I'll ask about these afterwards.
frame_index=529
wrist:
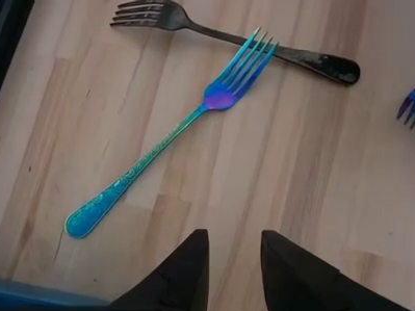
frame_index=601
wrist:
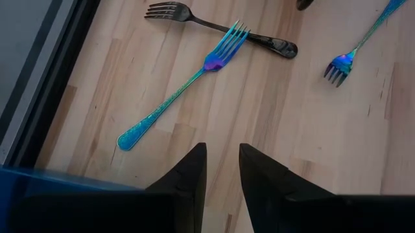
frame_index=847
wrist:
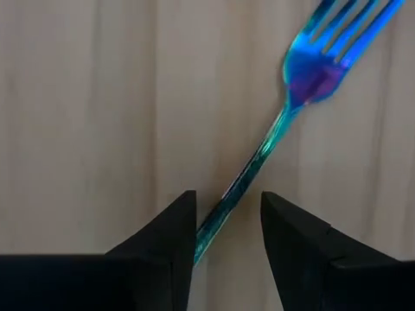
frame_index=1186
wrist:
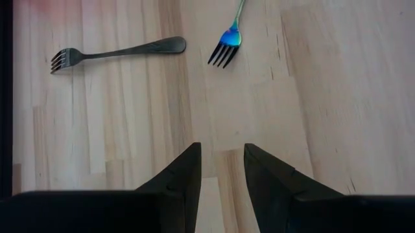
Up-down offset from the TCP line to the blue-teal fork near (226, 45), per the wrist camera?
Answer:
Up 5.3cm.
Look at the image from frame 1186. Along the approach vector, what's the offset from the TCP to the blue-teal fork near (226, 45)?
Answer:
14.7cm.
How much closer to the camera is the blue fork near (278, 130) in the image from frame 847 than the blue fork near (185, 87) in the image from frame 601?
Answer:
14.6cm.
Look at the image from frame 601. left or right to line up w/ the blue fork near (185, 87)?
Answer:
Left.
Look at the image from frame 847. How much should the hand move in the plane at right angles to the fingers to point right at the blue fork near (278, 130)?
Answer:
Right 1.7cm and up 2.8cm.
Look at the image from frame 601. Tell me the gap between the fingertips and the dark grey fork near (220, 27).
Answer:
20.6cm.
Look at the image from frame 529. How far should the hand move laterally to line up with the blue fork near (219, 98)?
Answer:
Left 0.5cm.
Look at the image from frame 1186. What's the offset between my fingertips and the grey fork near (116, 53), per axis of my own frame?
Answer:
Left 12.8cm, up 4.3cm and forward 18.2cm.
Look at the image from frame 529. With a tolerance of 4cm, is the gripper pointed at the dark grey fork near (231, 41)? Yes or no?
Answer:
No.
